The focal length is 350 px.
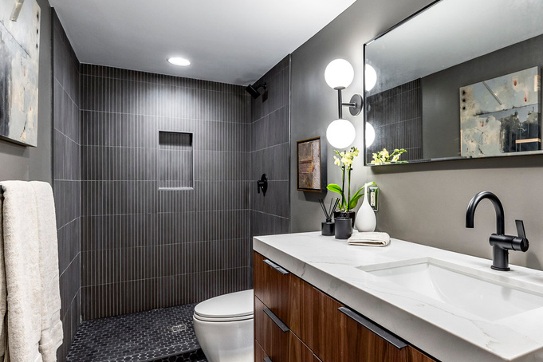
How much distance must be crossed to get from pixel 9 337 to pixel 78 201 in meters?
2.11

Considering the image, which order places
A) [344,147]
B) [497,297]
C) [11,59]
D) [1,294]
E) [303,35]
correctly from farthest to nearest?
1. [303,35]
2. [344,147]
3. [11,59]
4. [1,294]
5. [497,297]

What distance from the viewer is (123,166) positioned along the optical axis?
10.8 ft

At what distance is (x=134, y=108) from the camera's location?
332 cm

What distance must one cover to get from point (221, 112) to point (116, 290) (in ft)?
6.26

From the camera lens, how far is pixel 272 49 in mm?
2688

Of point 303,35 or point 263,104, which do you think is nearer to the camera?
point 303,35

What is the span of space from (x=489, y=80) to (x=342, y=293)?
2.88 ft

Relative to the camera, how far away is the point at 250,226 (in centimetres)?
367

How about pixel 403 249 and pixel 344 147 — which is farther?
pixel 344 147

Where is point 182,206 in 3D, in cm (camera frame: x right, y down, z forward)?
(-84, 24, 348)

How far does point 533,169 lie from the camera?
3.34 ft

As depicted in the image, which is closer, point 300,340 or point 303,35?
point 300,340

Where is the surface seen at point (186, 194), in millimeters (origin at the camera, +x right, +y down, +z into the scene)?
(-792, 129, 3491)

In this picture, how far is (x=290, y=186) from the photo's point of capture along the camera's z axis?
2728mm

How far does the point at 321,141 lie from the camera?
2250 millimetres

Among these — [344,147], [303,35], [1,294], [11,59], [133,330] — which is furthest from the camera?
[133,330]

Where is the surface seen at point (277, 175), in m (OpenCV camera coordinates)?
(0.06, -0.04, 3.01)

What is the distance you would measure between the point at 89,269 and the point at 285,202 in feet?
5.98

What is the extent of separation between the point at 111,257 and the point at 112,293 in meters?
0.31

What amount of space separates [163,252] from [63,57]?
70.4 inches

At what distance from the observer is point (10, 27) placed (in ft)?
4.73

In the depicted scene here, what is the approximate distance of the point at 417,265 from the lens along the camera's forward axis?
121 cm
